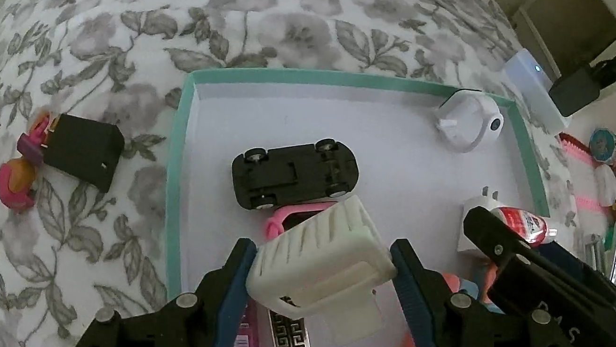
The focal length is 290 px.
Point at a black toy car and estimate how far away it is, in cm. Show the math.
Position in the image: (294, 175)
Endpoints: (232, 183), (357, 166)
Size in pixels = √((357 − 232)² + (183 − 166)²) = 126 px
Physical size ≈ 7.5 cm
Depth = focal length × physical size ÷ size in pixels = 290 × 7.5 ÷ 126 = 17.3 cm
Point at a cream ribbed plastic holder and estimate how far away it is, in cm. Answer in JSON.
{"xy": [322, 262], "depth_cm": 9.2}
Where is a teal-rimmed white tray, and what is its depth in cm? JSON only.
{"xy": [175, 177], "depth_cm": 15.0}
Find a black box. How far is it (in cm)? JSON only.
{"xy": [82, 152], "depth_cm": 13.6}
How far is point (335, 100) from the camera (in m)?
0.215
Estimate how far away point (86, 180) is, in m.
0.135
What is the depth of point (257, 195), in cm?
15.7
